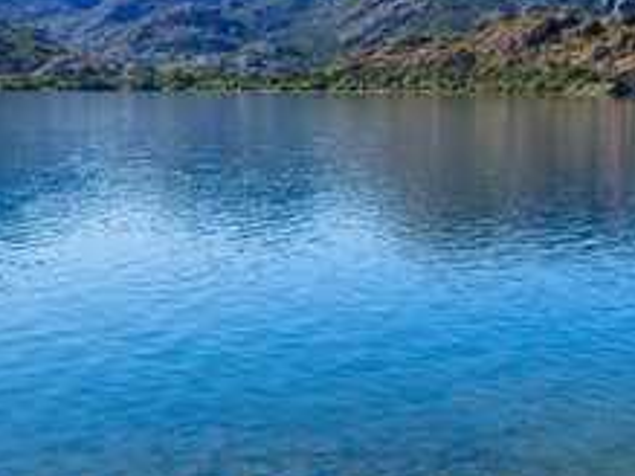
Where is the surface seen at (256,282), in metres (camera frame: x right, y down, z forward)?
(-3.10, 2.42, 53.16)

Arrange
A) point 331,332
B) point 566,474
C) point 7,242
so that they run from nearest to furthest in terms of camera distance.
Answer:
1. point 566,474
2. point 331,332
3. point 7,242

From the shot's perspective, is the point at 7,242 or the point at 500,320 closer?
the point at 500,320

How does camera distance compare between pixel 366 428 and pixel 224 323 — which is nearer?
pixel 366 428

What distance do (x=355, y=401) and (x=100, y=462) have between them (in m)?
8.95

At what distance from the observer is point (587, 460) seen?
28336mm

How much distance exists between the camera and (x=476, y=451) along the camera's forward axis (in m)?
29.4

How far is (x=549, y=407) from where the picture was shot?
33040 mm

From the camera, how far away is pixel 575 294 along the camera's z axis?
49.1 metres

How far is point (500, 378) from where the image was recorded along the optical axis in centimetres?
3635

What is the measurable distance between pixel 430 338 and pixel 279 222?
3305 centimetres

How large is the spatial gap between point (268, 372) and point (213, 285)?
1556cm

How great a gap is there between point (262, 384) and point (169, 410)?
384 centimetres

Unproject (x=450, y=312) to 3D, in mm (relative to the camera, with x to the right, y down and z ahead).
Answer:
(6521, 3590, 46595)

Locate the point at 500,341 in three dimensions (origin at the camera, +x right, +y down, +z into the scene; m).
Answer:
(7.94, 4.46, 41.43)

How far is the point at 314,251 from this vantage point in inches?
2438

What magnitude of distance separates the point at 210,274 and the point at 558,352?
75.2 ft

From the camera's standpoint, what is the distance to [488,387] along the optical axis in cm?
3536

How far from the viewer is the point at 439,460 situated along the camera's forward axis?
28.9 metres

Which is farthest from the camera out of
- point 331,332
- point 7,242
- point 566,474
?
point 7,242

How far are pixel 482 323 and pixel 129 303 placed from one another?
57.8 feet

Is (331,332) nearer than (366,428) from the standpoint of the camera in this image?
No

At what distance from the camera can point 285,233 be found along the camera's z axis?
68478mm
